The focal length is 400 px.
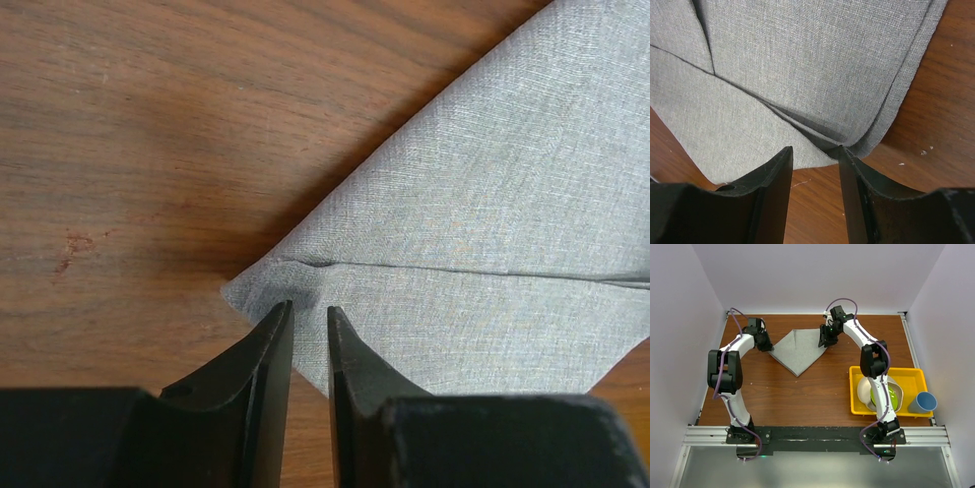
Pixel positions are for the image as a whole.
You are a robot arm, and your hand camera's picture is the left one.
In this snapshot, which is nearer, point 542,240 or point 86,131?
point 86,131

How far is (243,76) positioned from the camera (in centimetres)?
15.0

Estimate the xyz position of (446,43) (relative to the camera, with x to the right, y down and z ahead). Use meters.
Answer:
(0.050, -0.089, 0.171)

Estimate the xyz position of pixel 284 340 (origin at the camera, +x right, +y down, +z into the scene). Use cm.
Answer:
(-1.4, 2.8, 11.7)

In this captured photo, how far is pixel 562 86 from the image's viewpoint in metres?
0.181

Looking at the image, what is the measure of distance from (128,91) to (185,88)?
0.76 inches

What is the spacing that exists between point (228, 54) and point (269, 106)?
0.076 ft

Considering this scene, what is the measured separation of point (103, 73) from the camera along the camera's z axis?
13.5cm

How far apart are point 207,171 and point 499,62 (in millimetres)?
126

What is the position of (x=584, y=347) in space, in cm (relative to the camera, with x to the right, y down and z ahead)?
(17.4, 6.9, 27.0)

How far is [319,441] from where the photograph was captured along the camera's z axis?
221 mm

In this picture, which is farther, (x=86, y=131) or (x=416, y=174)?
(x=416, y=174)

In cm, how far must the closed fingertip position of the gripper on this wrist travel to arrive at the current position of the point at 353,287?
3.7

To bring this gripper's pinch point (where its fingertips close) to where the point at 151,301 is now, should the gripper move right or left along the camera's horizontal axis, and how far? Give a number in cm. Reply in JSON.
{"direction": "left", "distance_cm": 6.7}

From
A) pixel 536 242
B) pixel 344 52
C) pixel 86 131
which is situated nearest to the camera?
pixel 86 131

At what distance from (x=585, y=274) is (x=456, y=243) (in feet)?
0.361

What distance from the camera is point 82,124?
0.138 m

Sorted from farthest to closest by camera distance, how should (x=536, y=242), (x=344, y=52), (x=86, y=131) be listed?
(x=536, y=242), (x=344, y=52), (x=86, y=131)

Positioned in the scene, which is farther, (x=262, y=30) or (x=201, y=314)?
(x=201, y=314)

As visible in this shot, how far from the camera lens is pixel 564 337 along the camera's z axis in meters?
0.260

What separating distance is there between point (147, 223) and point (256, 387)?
0.104 metres

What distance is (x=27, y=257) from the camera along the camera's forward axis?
0.476ft

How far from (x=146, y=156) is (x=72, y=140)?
0.079 feet

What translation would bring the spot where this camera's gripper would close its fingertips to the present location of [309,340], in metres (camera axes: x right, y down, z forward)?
(-0.001, 0.017, 0.029)

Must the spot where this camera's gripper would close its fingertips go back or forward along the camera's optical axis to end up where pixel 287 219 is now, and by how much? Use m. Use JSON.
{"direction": "forward", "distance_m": 0.025}

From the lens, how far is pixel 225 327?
0.590 feet

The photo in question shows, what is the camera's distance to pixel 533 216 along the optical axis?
215mm
